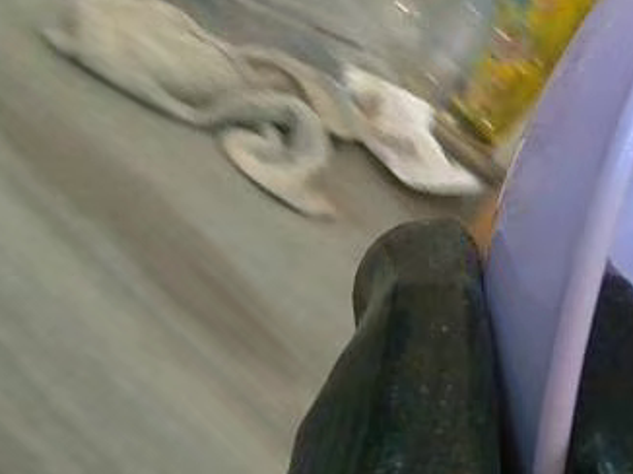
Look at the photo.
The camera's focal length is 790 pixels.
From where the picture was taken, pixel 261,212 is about 36 centimeters away.
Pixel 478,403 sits 6 centimeters from the camera.
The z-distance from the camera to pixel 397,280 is 7 centimeters.
